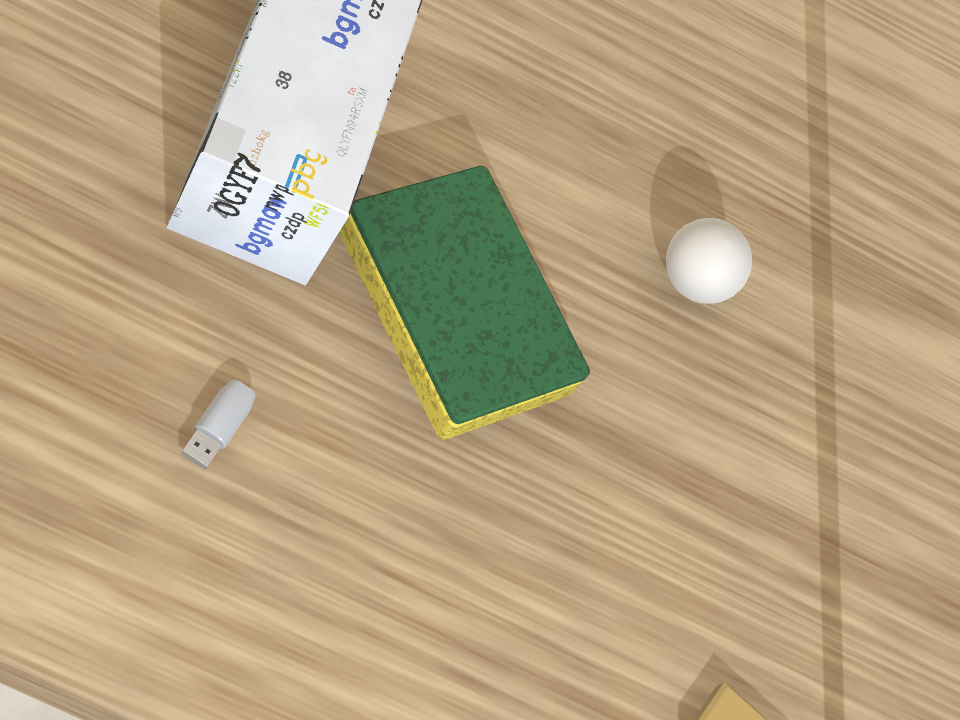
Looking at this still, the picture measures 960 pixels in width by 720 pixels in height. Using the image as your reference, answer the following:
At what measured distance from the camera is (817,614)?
85.8 cm

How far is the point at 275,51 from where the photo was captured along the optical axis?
0.80 metres

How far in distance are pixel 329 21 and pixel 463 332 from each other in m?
0.14

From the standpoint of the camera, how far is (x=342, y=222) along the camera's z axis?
30.84 inches

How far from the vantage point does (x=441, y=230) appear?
0.84m

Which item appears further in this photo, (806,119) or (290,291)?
(806,119)

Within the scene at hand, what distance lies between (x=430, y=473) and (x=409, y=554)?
3.9cm

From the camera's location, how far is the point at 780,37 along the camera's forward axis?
3.262ft

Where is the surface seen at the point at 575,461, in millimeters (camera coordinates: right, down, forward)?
(42, 45, 846)

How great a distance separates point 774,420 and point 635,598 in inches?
4.77

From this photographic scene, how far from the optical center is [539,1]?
3.106 ft

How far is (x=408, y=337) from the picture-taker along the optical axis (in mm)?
821

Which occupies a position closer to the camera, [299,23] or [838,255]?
[299,23]

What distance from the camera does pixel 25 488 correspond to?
75.2 centimetres

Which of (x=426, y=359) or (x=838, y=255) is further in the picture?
(x=838, y=255)

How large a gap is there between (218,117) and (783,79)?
0.34m

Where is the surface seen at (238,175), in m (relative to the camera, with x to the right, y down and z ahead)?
(-0.097, -0.074, 0.773)

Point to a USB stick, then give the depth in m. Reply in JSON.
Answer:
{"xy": [219, 423], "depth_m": 0.781}
